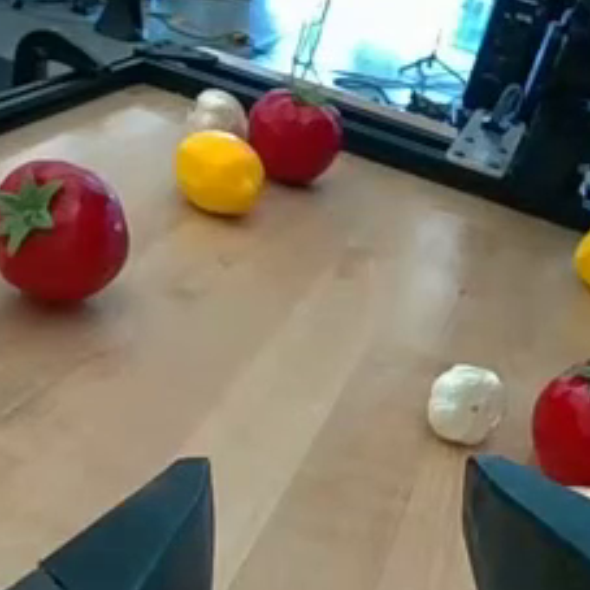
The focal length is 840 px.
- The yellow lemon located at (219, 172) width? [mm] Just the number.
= 55
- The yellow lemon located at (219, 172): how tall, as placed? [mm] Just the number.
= 44
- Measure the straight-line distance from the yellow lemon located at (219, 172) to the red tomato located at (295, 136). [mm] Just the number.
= 92
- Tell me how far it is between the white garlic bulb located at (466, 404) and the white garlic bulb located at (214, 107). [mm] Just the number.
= 345
